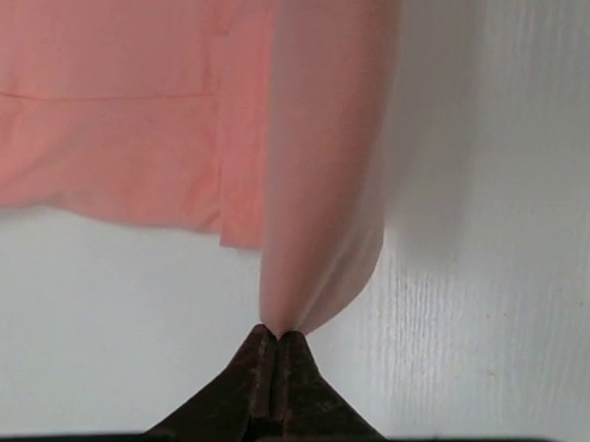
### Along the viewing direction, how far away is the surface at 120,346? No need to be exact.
Roughly 346 millimetres.

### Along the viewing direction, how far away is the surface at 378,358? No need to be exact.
Roughly 294 millimetres.

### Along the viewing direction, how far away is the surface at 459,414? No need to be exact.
Roughly 284 millimetres.

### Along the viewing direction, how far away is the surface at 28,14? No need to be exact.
Roughly 321 millimetres.

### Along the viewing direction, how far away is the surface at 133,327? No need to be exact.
Roughly 341 millimetres.

